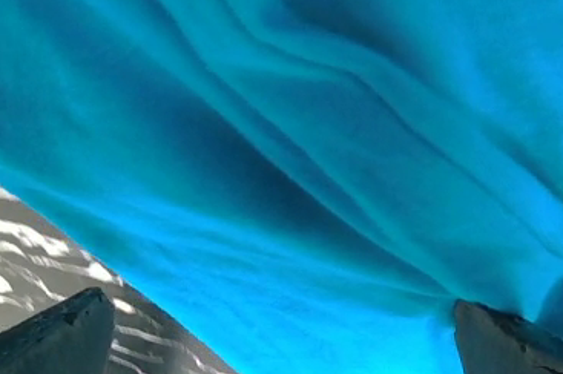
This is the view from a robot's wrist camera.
Operator: pointing line of jaws within 5 cm of the shirt at x=307, y=51
Yes or no?
Robot: no
Operator: Tell me how much farther the gripper must advance to line up with the shirt at x=307, y=51.
Robot: 0.9 cm
